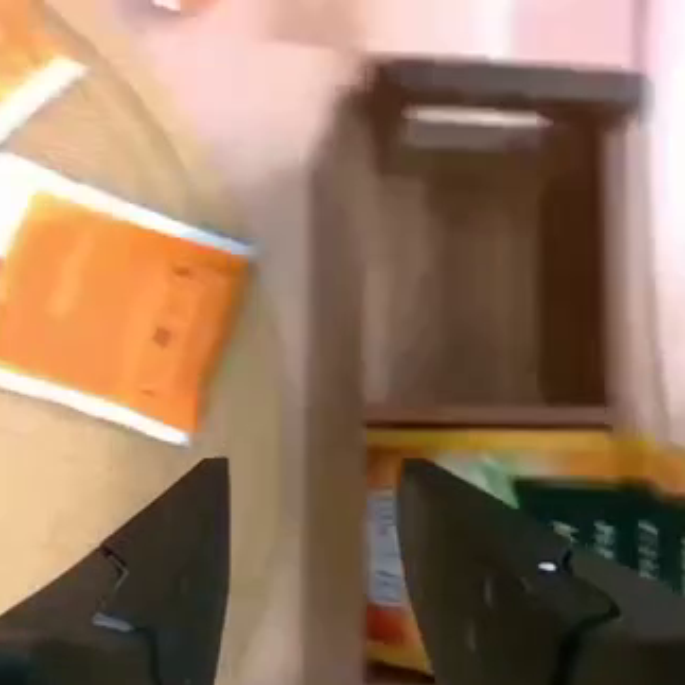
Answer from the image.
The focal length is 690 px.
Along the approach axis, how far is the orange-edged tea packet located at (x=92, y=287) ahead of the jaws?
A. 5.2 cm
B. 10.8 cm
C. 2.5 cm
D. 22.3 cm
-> B
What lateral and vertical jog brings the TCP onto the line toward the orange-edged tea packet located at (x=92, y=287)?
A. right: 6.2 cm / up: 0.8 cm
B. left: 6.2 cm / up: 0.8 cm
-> B
